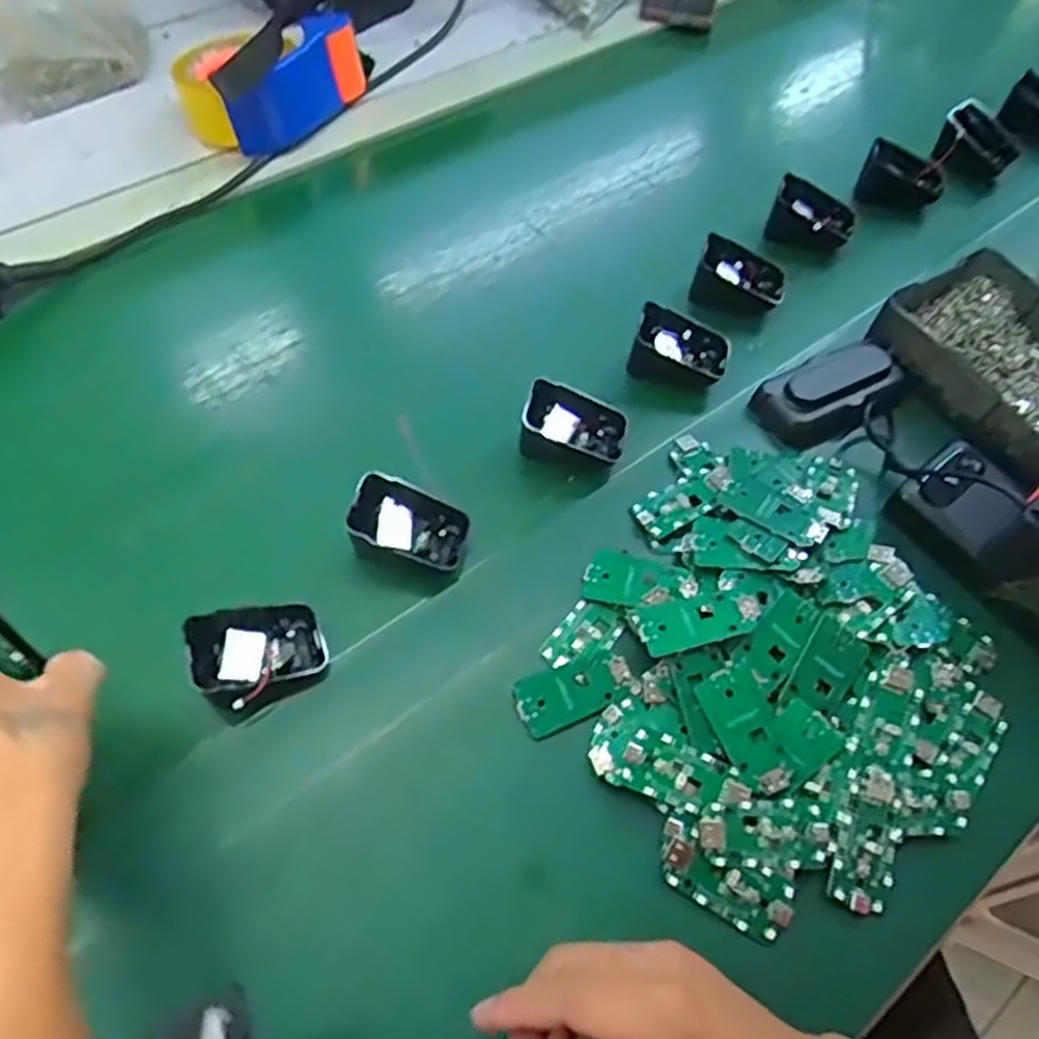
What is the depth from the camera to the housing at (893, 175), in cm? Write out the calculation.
Edges: (864, 162), (940, 196)
True size across the line of sight ≈ 7.4 cm
Apparent size = √((940 − 864)² + (196 − 162)²) = 83 px
Focal length ≈ 800 px
Distance from the camera = focal length × true size ÷ apparent size = 800 × 7.4 ÷ 83 = 71.3 cm
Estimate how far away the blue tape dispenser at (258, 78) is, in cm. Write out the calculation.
Edges: (187, 119), (358, 42)
True size across the line of sight ≈ 16.0 cm
Apparent size = √((358 − 187)² + (119 − 42)²) = 188 px
Distance from the camera = focal length × true size ÷ apparent size = 800 × 16.0 ÷ 188 = 68.1 cm
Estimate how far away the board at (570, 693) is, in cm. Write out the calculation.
Edges: (518, 716), (625, 666)
True size across the line of sight ≈ 6.5 cm
Apparent size = √((625 − 518)² + (716 − 666)²) = 118 px
Distance from the camera = focal length × true size ÷ apparent size = 800 × 6.5 ÷ 118 = 44.1 cm
